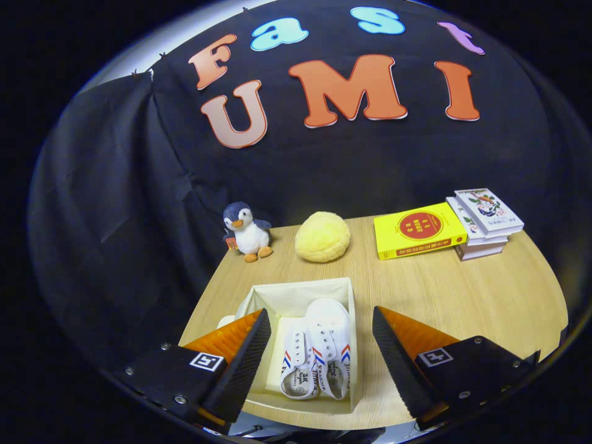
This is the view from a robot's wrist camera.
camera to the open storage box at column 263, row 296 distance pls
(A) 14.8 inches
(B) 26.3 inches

A

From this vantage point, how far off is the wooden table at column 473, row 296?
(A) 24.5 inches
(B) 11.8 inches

B

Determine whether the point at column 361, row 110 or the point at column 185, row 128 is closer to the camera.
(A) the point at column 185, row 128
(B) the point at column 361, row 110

B

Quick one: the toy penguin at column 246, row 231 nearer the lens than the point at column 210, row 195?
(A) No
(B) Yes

B

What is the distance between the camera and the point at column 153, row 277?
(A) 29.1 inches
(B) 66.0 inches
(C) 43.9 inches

A

